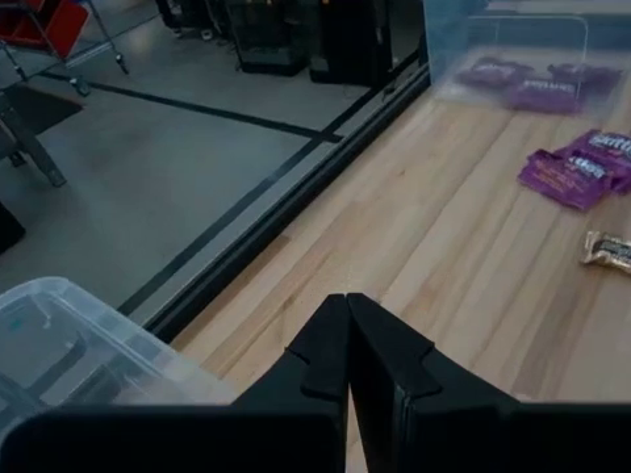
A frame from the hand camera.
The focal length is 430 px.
distance from camera to the surface at (561, 175) in m?
Answer: 0.41 m
Camera-to-surface at (104, 101) range in m?
Answer: 3.18 m
how far the surface at (296, 117) from the surface at (104, 101)
Give it in m.
Answer: 1.72 m
What's the camera's distance to the surface at (88, 347) in m?
Answer: 0.24 m
